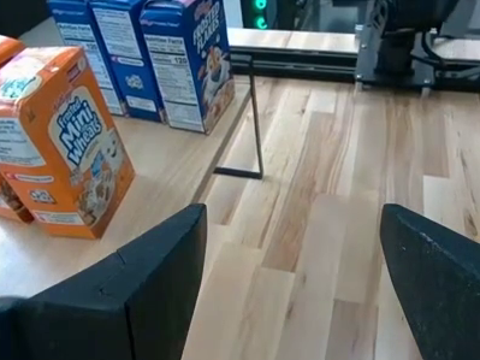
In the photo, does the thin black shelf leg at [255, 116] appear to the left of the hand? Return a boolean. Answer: true
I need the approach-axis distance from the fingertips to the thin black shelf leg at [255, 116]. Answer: 434mm
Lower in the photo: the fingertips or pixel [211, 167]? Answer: the fingertips
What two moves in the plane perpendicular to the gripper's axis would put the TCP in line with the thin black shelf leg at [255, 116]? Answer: left 23mm and down 80mm
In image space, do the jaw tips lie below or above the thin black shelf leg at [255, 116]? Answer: below
